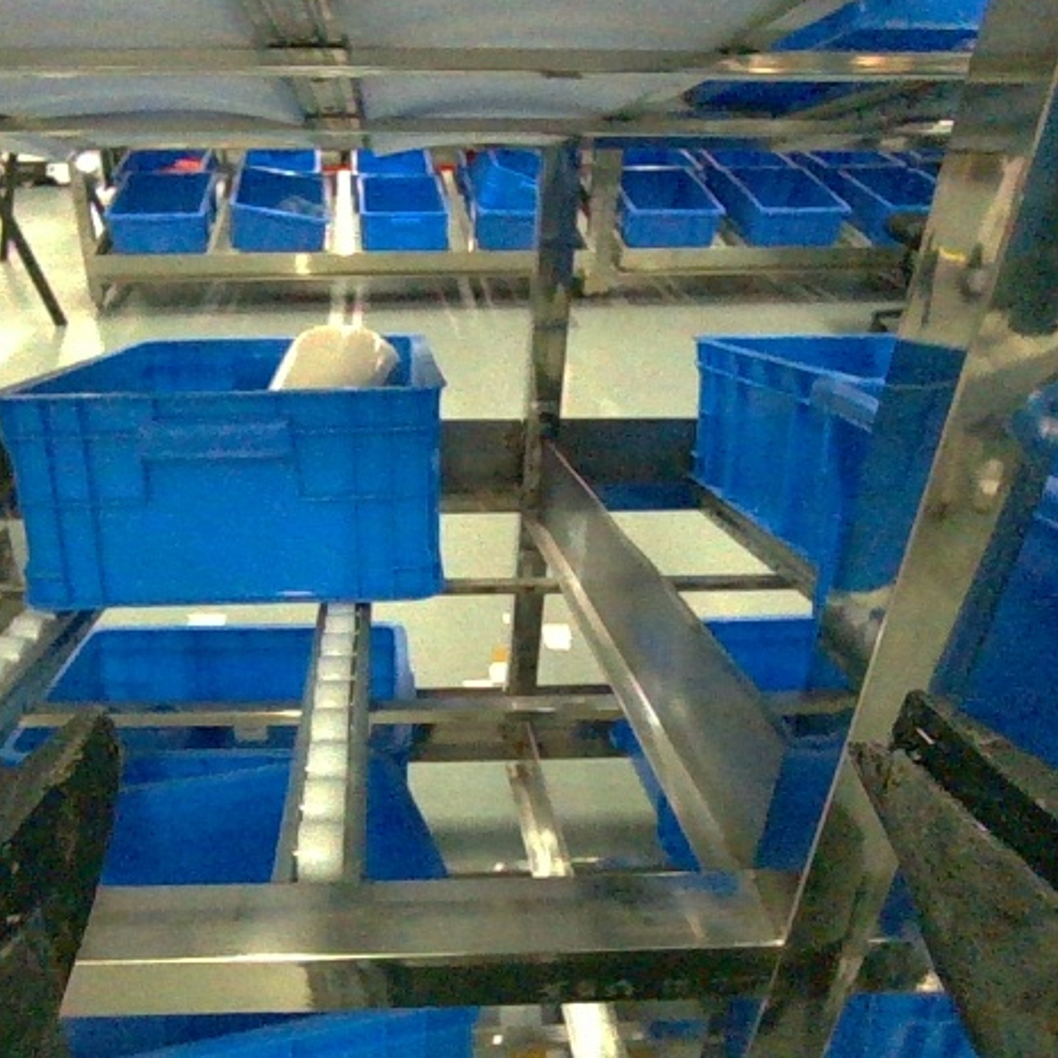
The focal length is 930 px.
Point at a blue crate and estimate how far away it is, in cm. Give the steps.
Position in the image: (174, 478)
Edge pixels: (17, 478), (437, 465)
Span in pixels = √((437 - 17)² + (478 - 465)²) = 420 px
True span ≈ 29.7 cm
Distance from the camera = focal length · true span / span in pixels = 930 · 29.7 / 420 = 65.8 cm
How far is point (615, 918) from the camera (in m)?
0.403
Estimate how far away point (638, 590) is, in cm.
65.7
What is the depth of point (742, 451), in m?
0.920
